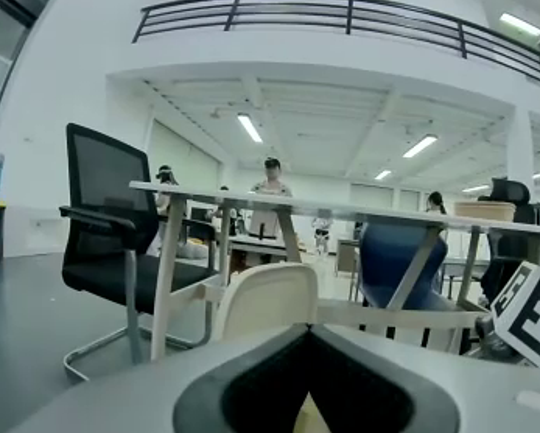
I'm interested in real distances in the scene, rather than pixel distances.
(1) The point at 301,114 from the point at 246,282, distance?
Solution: 3.85m
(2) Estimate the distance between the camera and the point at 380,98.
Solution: 2.75m
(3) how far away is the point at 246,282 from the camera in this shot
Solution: 0.27m
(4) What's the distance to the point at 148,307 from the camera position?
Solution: 0.62m
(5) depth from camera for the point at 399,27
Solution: 2.07m
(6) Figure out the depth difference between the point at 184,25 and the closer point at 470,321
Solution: 2.03m
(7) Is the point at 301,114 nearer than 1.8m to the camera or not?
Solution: No
